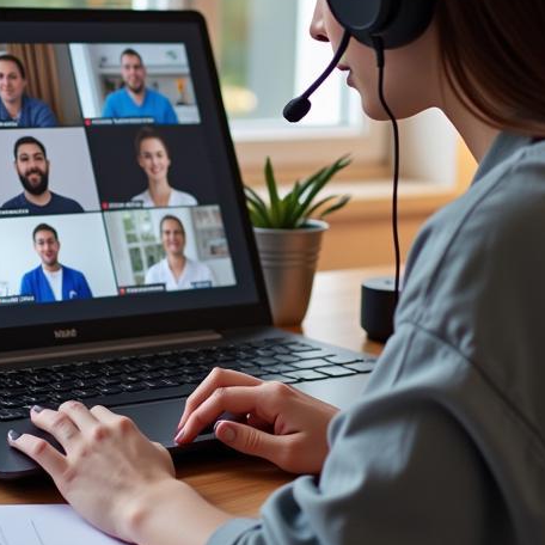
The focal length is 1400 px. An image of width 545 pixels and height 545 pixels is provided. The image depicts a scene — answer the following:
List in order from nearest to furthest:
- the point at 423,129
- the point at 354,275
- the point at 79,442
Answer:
the point at 79,442, the point at 354,275, the point at 423,129

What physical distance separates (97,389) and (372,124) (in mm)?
1915

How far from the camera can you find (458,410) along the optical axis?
0.64m

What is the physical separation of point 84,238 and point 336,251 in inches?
58.1

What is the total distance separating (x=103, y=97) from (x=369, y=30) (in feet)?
1.49

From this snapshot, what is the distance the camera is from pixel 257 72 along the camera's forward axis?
2.74 meters

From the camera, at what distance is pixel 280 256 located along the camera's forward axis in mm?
1380

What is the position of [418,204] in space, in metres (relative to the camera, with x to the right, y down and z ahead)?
(0.28, -0.13, 2.73)

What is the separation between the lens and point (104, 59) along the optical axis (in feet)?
4.06

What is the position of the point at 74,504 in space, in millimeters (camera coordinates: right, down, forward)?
(-115, 135, 819)

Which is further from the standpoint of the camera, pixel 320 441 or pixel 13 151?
pixel 13 151

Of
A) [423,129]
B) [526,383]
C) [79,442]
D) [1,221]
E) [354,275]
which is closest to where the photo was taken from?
[526,383]

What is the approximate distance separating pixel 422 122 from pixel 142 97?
5.46 feet

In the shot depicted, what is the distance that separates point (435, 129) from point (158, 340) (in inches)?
66.8

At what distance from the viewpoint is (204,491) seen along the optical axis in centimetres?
88

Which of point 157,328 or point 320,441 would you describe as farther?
point 157,328

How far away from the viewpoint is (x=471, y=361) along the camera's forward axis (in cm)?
65

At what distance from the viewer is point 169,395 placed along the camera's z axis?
104 centimetres

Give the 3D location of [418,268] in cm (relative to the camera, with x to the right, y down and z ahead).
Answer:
(7, 0, 70)

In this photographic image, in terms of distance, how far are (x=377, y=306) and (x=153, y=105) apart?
0.29 meters

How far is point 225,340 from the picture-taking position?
122cm

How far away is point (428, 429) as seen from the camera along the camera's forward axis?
65 centimetres

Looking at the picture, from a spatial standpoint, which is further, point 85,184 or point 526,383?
point 85,184
